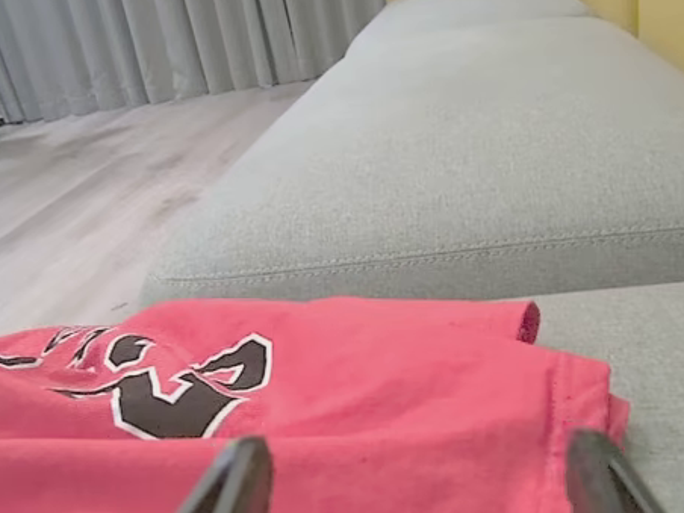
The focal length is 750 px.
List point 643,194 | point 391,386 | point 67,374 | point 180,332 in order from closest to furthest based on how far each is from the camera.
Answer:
point 391,386 → point 67,374 → point 180,332 → point 643,194

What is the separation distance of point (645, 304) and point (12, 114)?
13.123ft

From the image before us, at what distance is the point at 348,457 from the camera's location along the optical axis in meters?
0.216

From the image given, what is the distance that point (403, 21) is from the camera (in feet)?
6.062

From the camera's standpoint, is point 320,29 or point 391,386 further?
point 320,29

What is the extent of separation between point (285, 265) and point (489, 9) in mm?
1361

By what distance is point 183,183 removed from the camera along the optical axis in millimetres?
2253

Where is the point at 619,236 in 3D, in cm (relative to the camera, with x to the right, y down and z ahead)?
(19.4, -1.4, 51.9)

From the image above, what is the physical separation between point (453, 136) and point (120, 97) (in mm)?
3357

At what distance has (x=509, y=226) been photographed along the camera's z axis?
0.545 m

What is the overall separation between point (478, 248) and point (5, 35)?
374.6 centimetres

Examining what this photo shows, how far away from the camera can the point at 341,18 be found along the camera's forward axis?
3535mm

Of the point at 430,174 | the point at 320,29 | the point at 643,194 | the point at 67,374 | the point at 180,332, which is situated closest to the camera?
the point at 67,374

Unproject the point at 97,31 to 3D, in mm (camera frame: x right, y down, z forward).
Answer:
(-1090, -993, 3705)

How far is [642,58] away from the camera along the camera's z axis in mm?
970

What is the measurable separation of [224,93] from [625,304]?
350.1 centimetres

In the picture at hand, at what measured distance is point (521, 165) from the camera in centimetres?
60.6

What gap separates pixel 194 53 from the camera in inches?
144.84

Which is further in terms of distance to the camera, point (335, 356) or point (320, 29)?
point (320, 29)

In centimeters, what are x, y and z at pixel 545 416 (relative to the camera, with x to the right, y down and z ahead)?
(6.2, 4.8, 22.0)

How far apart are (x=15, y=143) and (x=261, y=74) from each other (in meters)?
1.093

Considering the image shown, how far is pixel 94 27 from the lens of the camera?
370.3 centimetres

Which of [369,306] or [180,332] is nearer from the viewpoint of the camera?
[369,306]
